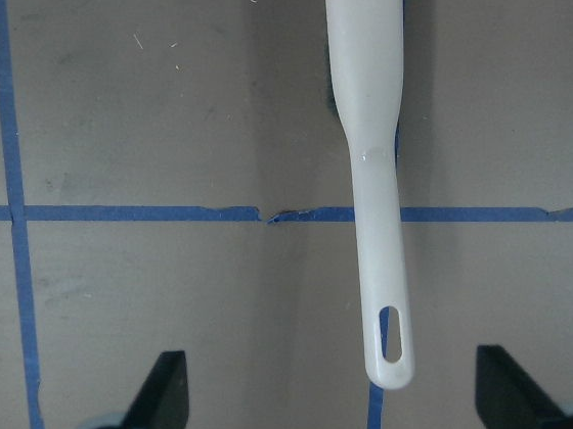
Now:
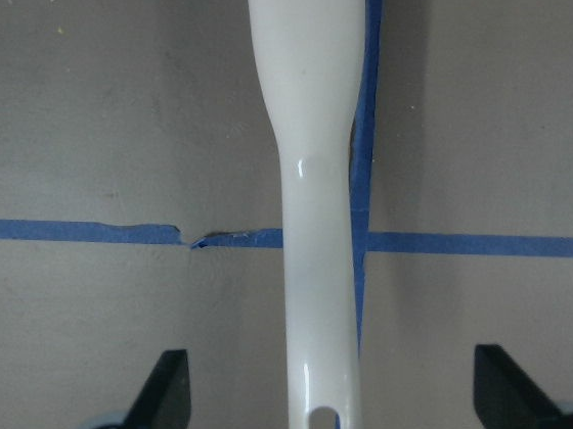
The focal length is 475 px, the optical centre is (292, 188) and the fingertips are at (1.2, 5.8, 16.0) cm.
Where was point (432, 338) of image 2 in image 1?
[441, 285]
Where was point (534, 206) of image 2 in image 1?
[509, 185]
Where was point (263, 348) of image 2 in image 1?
[319, 299]
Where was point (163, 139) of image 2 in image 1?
[249, 144]
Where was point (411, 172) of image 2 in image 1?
[424, 163]
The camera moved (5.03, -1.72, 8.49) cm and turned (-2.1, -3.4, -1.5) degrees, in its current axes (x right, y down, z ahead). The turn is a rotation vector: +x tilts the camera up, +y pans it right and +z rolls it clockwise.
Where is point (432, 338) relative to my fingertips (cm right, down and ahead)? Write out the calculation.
Same point in image 1: (441, 285)
Lens distortion: small
Without the rotation = (441, 285) rotated by (2.1, 3.4, 1.5) degrees = (469, 273)
Shift in y = 273 - 338 = -65 px
Pixels from centre = 273 - 188 = 85 px
Depth = (focal length * move down - pixels from centre * move ahead) / shift = (475 * (-1.72) - 85 * 8.49) / (-65) = (-817 - 721.65) / (-65) = -1538.65 / (-65) = 23.7 cm
Right of the camera = (x - centre x) * depth / focal length = (432 - 292) * 23.7 / 475 = 7.0 cm
Down from the camera = (y - centre y) * depth / focal length = (338 - 188) * 23.7 / 475 = 7.5 cm
From the fingertips = (right, down, depth) - fingertips = (7.0, 7.5, 23.7) - (1.2, 5.8, 16.0) = (5.8, 1.7, 7.7) cm
If I closed now, would that point be between the fingertips? no
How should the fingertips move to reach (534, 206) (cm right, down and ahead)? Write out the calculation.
Same point in image 1: (509, 185)
Lens distortion: small
Without the rotation = (509, 185) rotated by (2.1, 3.4, 1.5) degrees = (544, 173)
Shift in y = 173 - 206 = -33 px
Pixels from centre = 173 - 188 = -15 px
Depth = (focal length * move down - pixels from centre * move ahead) / shift = (475 * (-1.72) - (-15) * 8.49) / (-33) = (-817 - (-127.35)) / (-33) = -689.65 / (-33) = 20.9 cm
Right of the camera = (x - centre x) * depth / focal length = (534 - 292) * 20.9 / 475 = 10.6 cm
Down from the camera = (y - centre y) * depth / focal length = (206 - 188) * 20.9 / 475 = 0.8 cm
From the fingertips = (right, down, depth) - fingertips = (10.6, 0.8, 20.9) - (1.2, 5.8, 16.0) = (9.4, -5.0, 4.9) cm
If I closed now, would that point be between the fingertips? no
